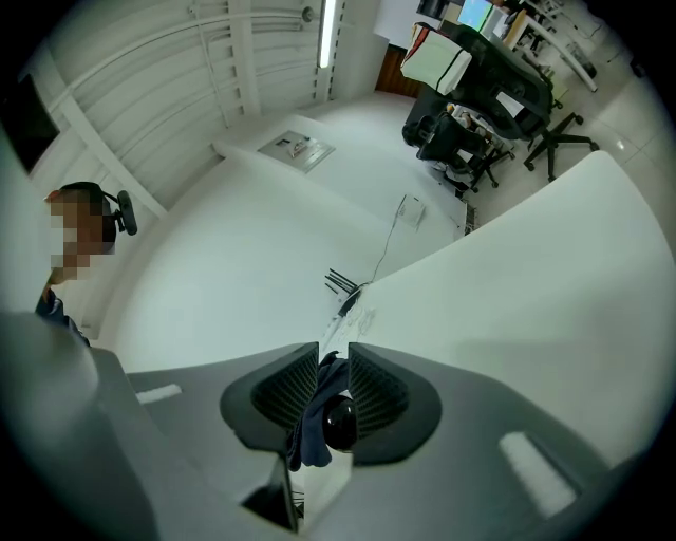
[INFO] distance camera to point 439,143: 102.8 centimeters
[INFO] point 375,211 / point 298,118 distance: 150.9 centimeters
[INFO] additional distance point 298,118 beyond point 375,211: 30.1 centimeters
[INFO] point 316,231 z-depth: 124.6 centimeters
